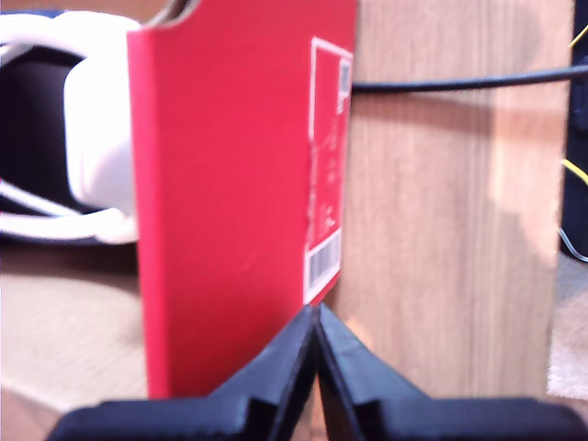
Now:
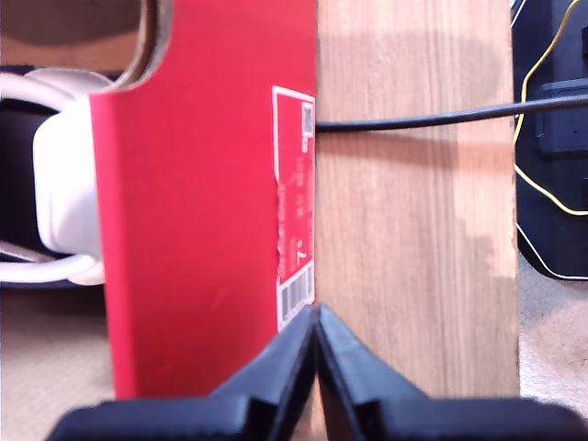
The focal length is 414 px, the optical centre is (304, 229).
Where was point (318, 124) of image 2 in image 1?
[355, 84]
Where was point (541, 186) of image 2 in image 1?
[576, 165]
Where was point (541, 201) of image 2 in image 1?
[573, 181]
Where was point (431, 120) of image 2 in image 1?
[478, 83]
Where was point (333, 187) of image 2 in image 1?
[365, 153]
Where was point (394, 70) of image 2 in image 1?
[441, 26]
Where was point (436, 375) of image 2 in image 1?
[462, 351]
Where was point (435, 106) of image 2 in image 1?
[484, 67]
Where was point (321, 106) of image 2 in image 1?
[358, 64]
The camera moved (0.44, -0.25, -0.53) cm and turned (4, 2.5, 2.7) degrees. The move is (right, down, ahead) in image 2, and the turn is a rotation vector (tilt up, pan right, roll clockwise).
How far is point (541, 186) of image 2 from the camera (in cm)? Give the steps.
Match in image 1: (576, 165)
Lens distortion: small
Corrected for the turn = (576, 165) rotated by (-4, -2.5, -2.7) degrees = (546, 184)
Shift in x = 546 - 541 = 5 px, too small to triangulate
Depth by eye ≈ 88.8 cm
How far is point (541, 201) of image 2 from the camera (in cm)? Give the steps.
Match in image 1: (573, 181)
Lens distortion: small
Corrected for the turn = (573, 181) rotated by (-4, -2.5, -2.7) degrees = (545, 199)
Shift in x = 545 - 541 = 4 px, too small to triangulate
Depth by eye ≈ 89.9 cm
